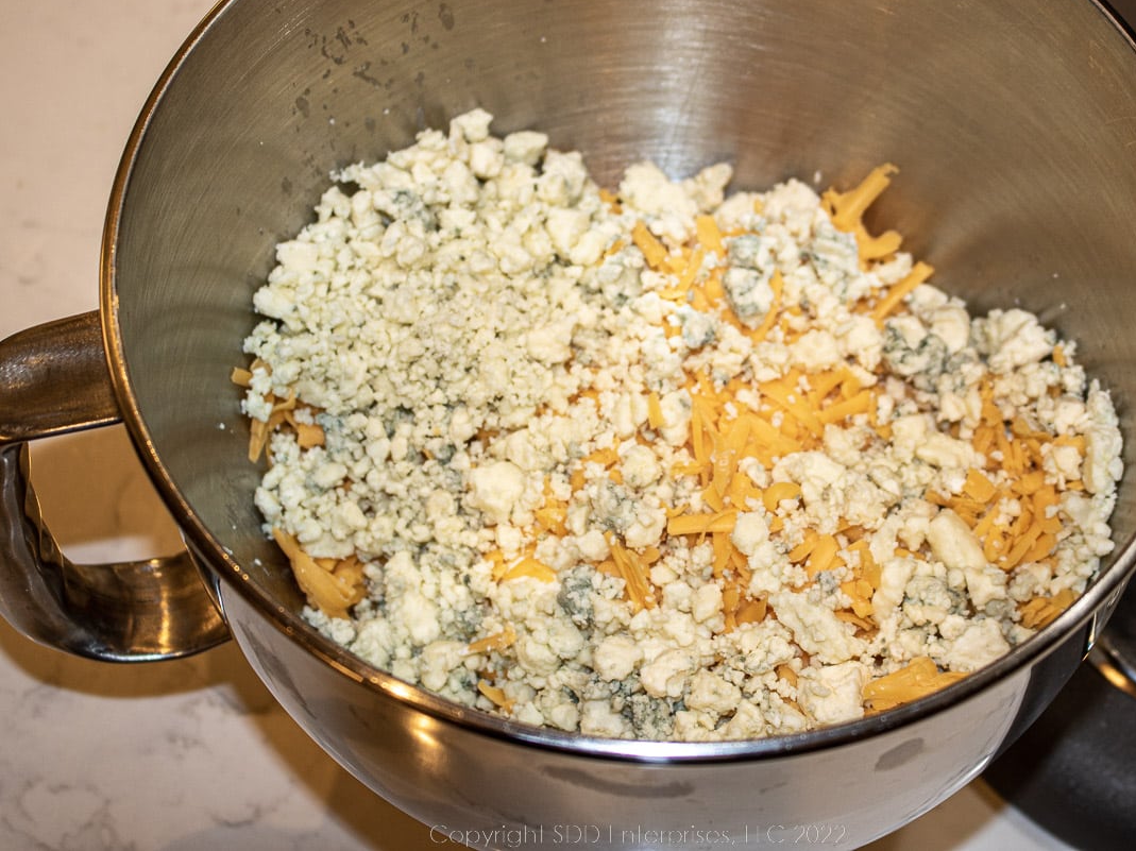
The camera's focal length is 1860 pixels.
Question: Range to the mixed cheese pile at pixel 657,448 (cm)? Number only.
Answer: 39.1

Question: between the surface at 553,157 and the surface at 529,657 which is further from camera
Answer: surface at 553,157

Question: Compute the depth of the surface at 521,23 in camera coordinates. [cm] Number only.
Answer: 40.7

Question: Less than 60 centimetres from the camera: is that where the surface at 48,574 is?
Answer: Yes.

